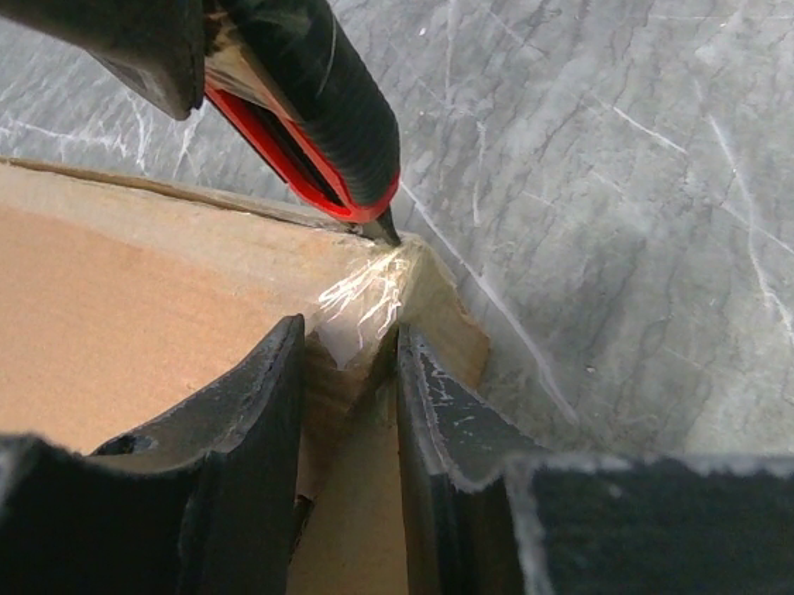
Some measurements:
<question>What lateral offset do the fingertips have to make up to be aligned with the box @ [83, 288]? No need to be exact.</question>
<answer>left 0.09 m</answer>
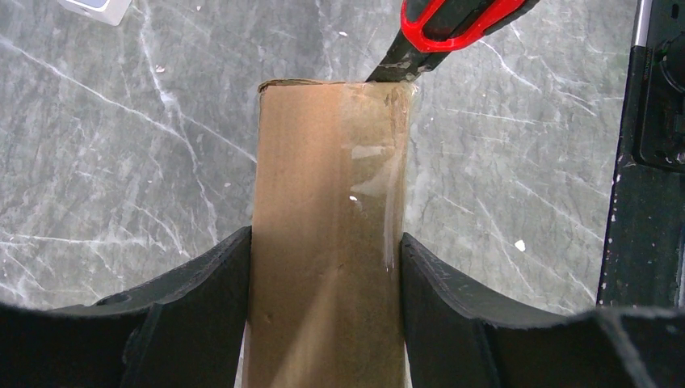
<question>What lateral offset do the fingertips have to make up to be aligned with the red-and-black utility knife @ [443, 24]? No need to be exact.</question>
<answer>right 0.04 m</answer>
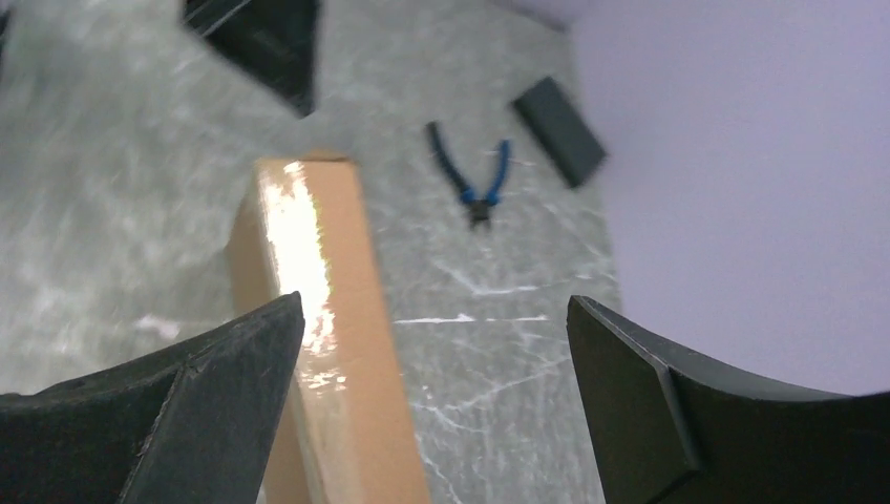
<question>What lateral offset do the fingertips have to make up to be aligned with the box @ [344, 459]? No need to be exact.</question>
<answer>left 0.05 m</answer>
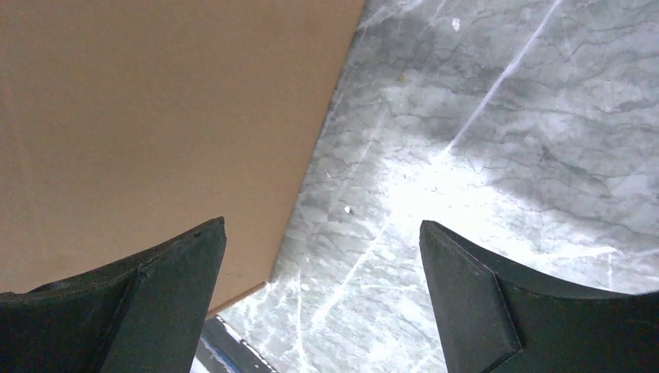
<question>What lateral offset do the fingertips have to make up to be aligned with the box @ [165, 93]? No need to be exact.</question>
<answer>left 0.06 m</answer>
